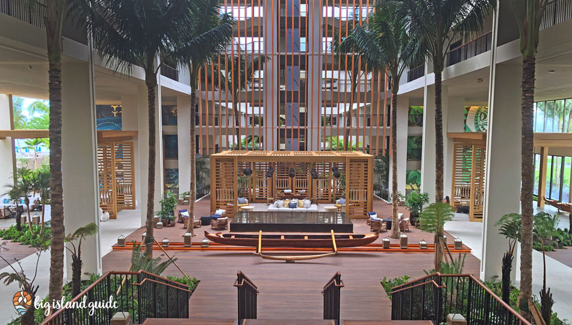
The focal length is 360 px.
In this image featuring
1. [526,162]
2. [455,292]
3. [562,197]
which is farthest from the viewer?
[562,197]

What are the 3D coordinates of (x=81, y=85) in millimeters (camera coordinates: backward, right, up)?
(-10188, -5727, 2151)

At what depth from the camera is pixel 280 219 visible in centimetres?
1536

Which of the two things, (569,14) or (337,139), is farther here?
(337,139)

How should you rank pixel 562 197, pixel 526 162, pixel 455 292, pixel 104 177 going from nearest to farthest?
pixel 526 162 → pixel 455 292 → pixel 104 177 → pixel 562 197

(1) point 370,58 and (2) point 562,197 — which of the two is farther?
(2) point 562,197

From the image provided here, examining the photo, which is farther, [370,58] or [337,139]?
[337,139]

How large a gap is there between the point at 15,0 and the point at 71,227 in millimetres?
6066

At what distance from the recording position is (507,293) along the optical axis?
8.37 m

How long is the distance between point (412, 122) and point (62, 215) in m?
24.3

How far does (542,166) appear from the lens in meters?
22.3

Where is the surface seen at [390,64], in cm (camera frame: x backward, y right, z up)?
(-1373, 395, 372)

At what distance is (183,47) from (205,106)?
15.0 metres

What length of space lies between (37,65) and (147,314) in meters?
8.86

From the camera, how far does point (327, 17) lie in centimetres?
2372

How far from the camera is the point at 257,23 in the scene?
83.5 ft

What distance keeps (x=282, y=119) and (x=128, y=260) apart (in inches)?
603

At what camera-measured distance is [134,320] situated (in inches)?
308

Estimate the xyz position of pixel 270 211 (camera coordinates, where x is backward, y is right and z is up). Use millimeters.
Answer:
(-17391, -734, -2347)

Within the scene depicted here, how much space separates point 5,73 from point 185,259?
9268mm

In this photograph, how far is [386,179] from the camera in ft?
81.8

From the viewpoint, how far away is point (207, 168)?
2533 centimetres

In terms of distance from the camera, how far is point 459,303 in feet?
27.6
